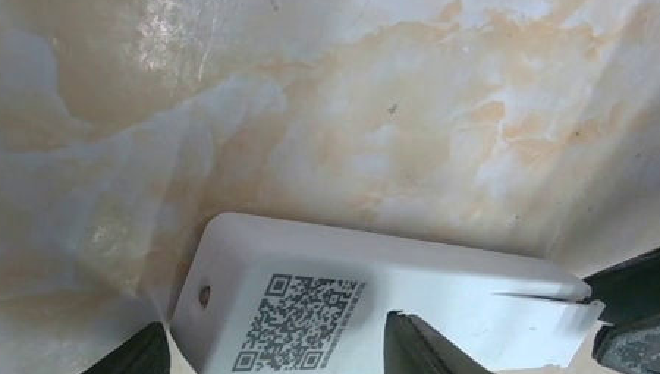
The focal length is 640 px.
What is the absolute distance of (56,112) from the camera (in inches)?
4.37

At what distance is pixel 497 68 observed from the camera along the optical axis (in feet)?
0.579

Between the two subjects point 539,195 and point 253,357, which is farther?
point 539,195

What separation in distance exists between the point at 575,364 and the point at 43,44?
278 millimetres

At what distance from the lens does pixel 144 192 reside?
12.8 centimetres

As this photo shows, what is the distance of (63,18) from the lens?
0.106 m

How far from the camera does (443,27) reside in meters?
0.158

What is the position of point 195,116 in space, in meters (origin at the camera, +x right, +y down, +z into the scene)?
(-0.027, -0.014, 0.128)

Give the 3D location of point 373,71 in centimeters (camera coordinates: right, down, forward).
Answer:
(1.0, -2.6, 15.1)

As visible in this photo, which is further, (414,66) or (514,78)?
(514,78)

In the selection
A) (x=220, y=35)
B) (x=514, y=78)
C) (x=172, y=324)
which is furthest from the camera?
(x=514, y=78)

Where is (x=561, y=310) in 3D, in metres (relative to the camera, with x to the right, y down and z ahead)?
(0.074, 0.040, 0.208)

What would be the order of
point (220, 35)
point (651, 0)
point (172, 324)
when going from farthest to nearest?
point (651, 0) > point (172, 324) > point (220, 35)

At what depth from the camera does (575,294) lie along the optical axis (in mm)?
213

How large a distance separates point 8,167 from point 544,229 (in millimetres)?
179

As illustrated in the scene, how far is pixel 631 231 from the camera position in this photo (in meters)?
0.270

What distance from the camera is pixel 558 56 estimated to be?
189 millimetres

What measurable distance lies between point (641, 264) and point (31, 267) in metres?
0.202

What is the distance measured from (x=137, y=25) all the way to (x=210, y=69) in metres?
0.017

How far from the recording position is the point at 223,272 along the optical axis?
13.2 cm

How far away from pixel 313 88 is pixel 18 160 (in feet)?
0.208

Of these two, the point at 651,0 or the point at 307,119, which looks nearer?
the point at 307,119

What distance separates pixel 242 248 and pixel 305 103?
0.119 feet
